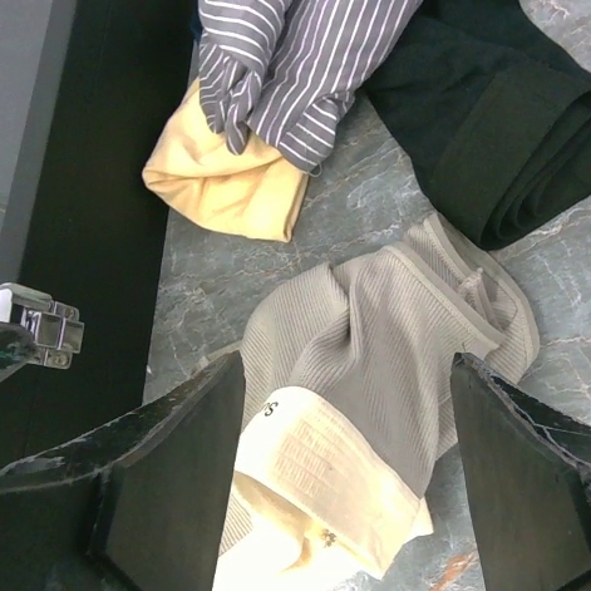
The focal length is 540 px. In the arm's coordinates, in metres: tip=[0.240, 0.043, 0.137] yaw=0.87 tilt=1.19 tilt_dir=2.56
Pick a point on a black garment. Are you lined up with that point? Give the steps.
Black garment: pixel (516, 128)
Going straight down, the gripper lands at: (406, 395)
Offset right in the image ~ 0.054 m
Offset up in the image ~ 0.116 m
Image right, in the arm's axes = (cos(yaw), sin(yaw)) = (cos(0.87), sin(0.87)) = (0.645, 0.764)
Image up, in the arm's axes = (-sin(yaw), cos(yaw)) = (-0.764, 0.645)
Move = offset right * image right + offset up * image up = 0.054 * (0.645, 0.764) + 0.116 * (-0.764, 0.645) = (-0.054, 0.116) m
Target = tip + move = (0.240, 0.043) + (-0.054, 0.116) = (0.186, 0.159) m
Length of the move = sqrt((-0.054)**2 + 0.116**2) = 0.128 m
Lined up (within 0.02 m)? 0.128 >= 0.02, so no
